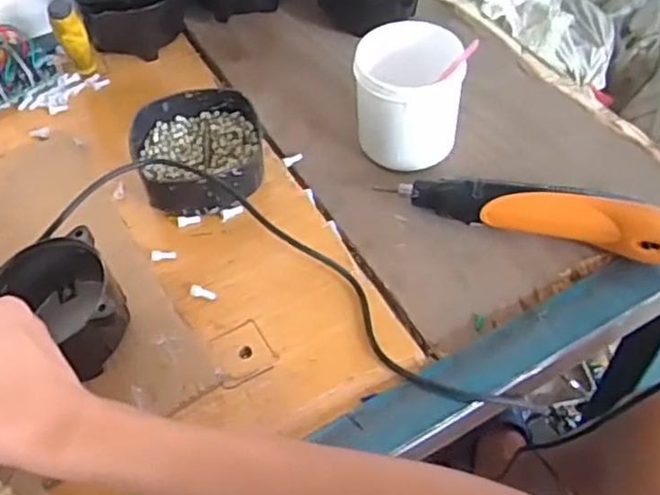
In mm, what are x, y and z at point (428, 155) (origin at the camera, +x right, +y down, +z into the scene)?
(92, -87, 640)

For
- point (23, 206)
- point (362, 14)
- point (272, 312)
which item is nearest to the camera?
point (272, 312)

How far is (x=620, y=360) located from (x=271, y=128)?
0.475 metres

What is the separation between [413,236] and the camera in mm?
605

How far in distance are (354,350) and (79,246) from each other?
8.96 inches

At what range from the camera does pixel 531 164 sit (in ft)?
2.152

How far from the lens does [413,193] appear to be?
605 mm

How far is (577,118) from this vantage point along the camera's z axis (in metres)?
0.685

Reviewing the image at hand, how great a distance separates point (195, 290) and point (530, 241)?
0.288m

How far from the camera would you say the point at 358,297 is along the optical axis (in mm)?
565

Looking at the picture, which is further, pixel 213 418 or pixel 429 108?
pixel 429 108

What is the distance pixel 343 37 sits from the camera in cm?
74.8

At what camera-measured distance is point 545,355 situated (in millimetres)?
536

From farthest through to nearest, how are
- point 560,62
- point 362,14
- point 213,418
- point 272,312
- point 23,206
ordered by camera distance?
point 560,62, point 362,14, point 23,206, point 272,312, point 213,418

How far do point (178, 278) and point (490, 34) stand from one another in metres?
0.448

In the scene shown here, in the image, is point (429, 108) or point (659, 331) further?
point (659, 331)

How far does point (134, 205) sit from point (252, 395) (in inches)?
8.91

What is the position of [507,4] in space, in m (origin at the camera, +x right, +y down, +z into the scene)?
(0.276, -0.379, 1.047)

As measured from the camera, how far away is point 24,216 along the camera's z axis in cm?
63.4

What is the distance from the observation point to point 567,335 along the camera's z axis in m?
0.546

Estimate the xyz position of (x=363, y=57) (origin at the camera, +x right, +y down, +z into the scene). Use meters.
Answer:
(0.030, -0.169, 0.598)

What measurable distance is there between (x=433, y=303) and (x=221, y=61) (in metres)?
0.399

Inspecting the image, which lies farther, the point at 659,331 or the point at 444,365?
the point at 659,331
